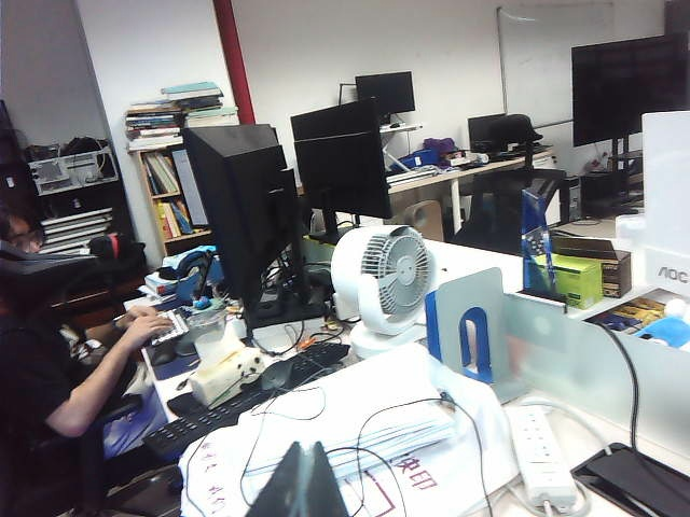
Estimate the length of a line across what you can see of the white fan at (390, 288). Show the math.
Actual size: about 23.4 cm
Opposite edges: (334, 296), (434, 283)
Size in the image = sqrt((434 - 334)^2 + (296 - 283)^2) = 101 px
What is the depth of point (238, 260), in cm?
105.5
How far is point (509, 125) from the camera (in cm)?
220.4
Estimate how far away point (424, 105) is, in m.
4.367
